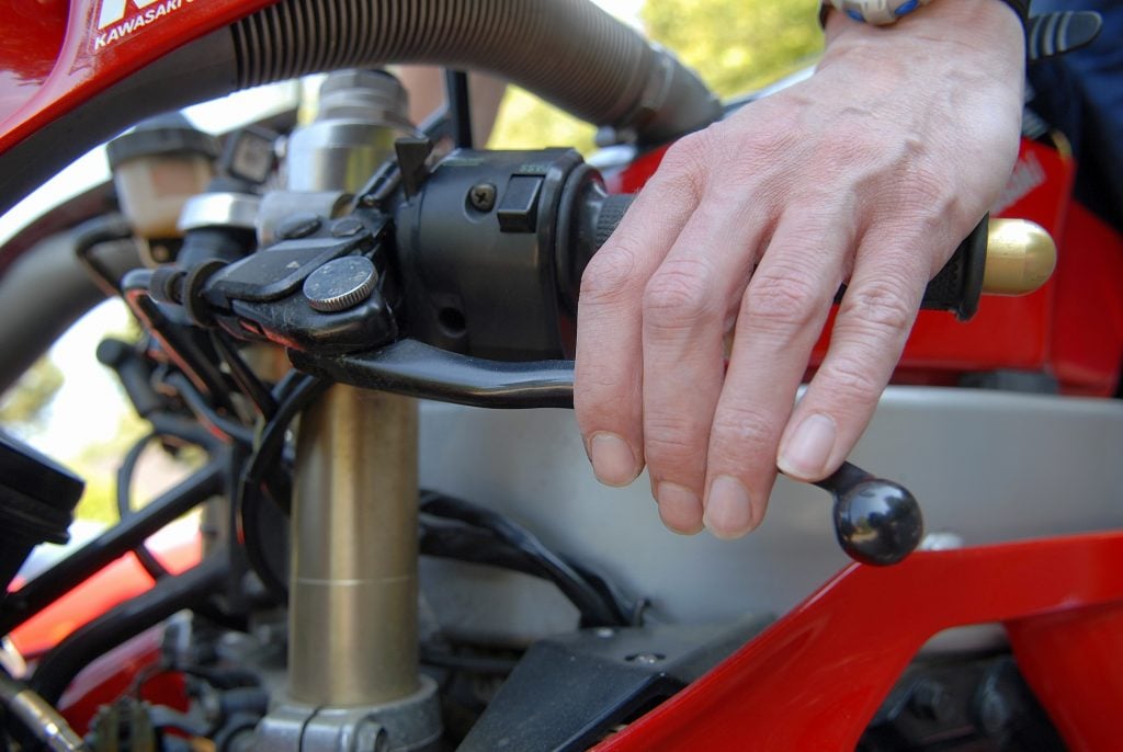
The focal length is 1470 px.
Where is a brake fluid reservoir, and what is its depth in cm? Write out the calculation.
Position in the image: (160, 172)
Edges: (137, 235), (181, 114)
Span in pixels = sqrt((181 - 137)^2 + (235 - 114)^2) = 129 px
Actual span ≈ 4.7 cm
Depth = focal length * actual span / span in pixels = 1470 * 4.7 / 129 = 53.6 cm
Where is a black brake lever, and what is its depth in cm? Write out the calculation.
Position in the image: (549, 384)
Edges: (288, 353), (922, 527)
Span in pixels = sqrt((922 - 288)^2 + (527 - 353)^2) = 657 px
Actual span ≈ 16.2 cm
Depth = focal length * actual span / span in pixels = 1470 * 16.2 / 657 = 36.2 cm
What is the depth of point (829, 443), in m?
0.323
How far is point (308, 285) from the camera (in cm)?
37.9
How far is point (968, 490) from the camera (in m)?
0.488
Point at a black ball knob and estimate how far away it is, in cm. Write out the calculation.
Position in the image: (877, 521)
Edges: (835, 497), (918, 544)
Span in pixels = sqrt((918 - 835)^2 + (544 - 497)^2) = 95 px
Actual span ≈ 2.1 cm
Depth = focal length * actual span / span in pixels = 1470 * 2.1 / 95 = 32.5 cm
